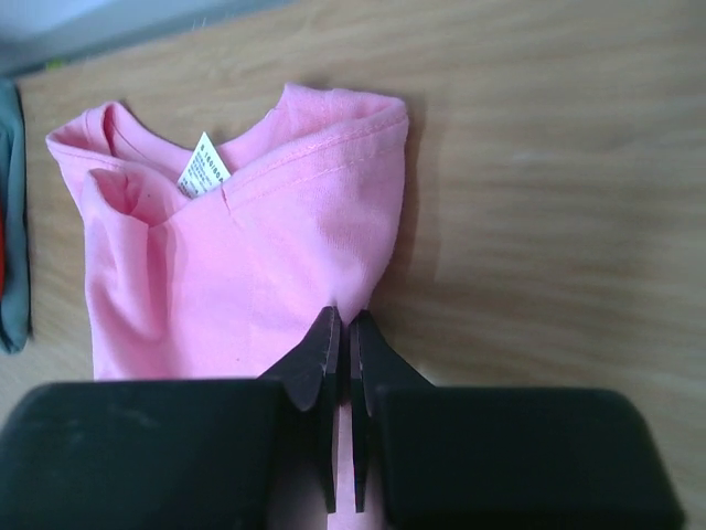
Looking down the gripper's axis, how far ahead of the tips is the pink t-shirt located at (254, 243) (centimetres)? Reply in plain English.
Along the tool axis, the pink t-shirt located at (254, 243) sits beyond the tool tip by 3.4 cm.
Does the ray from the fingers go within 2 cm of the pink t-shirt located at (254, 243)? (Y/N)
N
